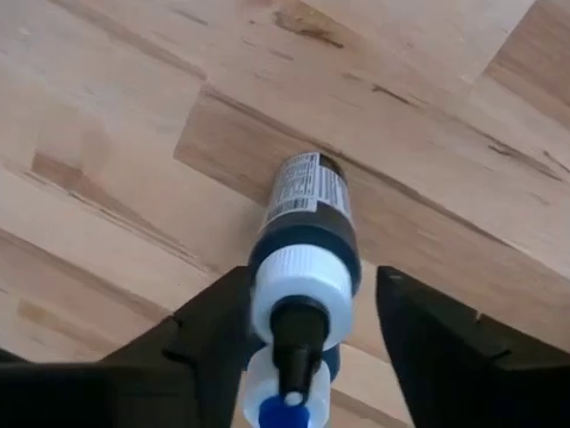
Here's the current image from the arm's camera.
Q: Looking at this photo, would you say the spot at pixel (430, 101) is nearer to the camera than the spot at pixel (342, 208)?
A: nope
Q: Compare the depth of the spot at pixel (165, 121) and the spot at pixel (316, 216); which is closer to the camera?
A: the spot at pixel (316, 216)
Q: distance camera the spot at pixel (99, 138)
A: 18.3 cm
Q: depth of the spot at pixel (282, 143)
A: 17.6 cm
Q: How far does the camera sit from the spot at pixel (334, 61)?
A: 16.1 cm
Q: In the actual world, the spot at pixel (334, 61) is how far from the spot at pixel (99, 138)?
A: 11.6 cm
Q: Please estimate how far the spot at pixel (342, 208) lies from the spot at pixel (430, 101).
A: 7.0 cm
